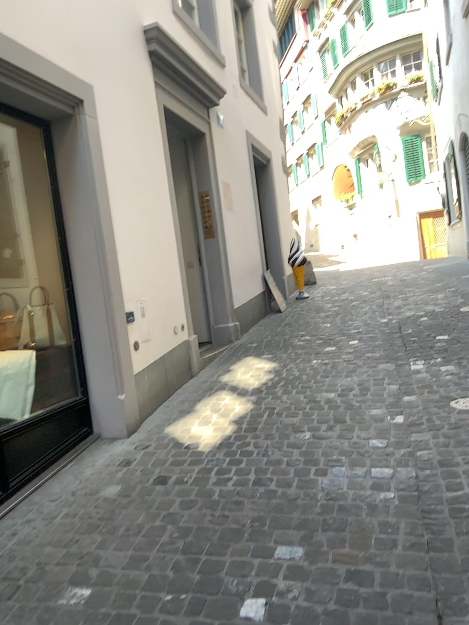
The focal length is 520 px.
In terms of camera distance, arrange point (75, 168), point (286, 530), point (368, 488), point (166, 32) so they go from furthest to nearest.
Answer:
point (166, 32), point (75, 168), point (368, 488), point (286, 530)

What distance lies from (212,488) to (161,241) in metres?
2.20

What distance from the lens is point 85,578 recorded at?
1989 mm

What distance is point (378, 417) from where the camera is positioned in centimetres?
311

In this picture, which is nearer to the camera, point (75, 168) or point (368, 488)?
point (368, 488)

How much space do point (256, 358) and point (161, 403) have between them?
1.21 meters

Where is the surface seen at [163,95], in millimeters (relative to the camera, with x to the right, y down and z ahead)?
(-637, -1914, 4633)

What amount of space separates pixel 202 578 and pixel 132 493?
80 cm

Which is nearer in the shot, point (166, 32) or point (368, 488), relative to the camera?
point (368, 488)

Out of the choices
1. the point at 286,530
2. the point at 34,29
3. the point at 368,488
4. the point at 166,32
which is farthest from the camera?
the point at 166,32

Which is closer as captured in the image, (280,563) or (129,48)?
(280,563)

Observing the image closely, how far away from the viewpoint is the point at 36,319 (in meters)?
3.49

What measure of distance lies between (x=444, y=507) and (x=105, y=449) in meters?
1.95

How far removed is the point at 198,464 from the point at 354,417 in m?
1.00

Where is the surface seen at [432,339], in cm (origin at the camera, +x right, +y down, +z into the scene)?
(170, 25, 449)

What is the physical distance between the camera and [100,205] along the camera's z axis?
11.0 ft

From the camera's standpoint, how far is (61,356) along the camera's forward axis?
3.32 m

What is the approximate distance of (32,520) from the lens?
2.47m

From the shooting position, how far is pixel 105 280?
3350 mm

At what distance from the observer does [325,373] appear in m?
4.11

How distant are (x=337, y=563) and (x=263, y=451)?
100 centimetres

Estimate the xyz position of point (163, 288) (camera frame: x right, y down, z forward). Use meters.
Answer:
(-0.58, -0.18, 4.18)

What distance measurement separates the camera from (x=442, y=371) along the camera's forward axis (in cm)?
368
